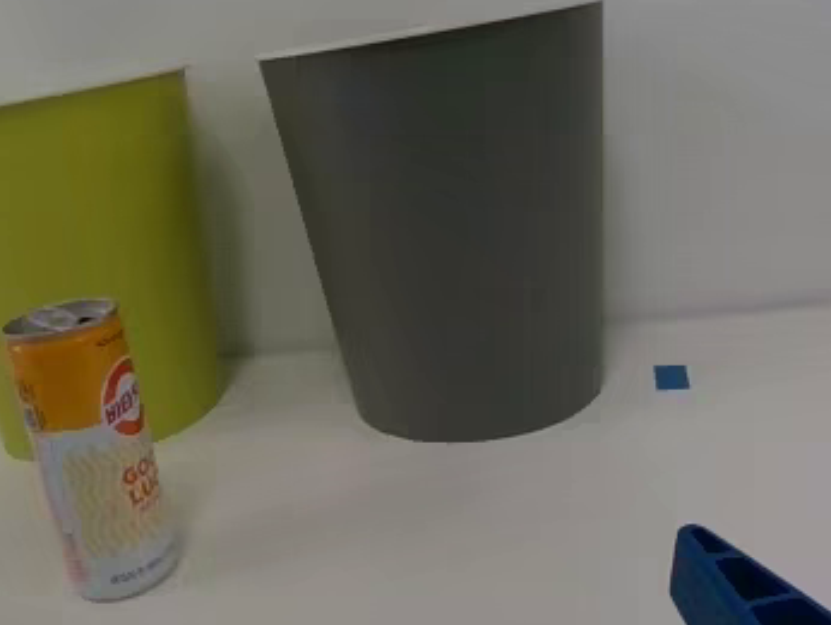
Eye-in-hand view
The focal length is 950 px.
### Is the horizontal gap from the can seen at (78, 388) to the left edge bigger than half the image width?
No.

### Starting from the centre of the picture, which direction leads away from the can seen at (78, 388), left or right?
Right.

